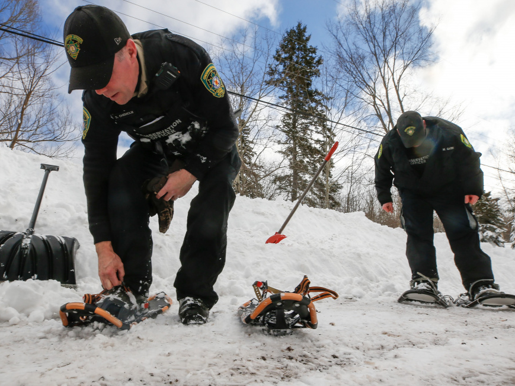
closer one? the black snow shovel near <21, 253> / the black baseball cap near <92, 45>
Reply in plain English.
Checking the black snow shovel near <21, 253> against the black baseball cap near <92, 45>, the one with less depth is the black baseball cap.

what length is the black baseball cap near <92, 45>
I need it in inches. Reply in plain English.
Tip to tip, the black baseball cap near <92, 45> measures about 9.9 in.

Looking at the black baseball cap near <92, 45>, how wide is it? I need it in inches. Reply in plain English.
The black baseball cap near <92, 45> is roughly 6.8 in across.

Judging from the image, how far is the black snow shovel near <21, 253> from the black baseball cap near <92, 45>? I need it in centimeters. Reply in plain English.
Straight-line distance, the black snow shovel near <21, 253> to the black baseball cap near <92, 45>: 112.0 cm.

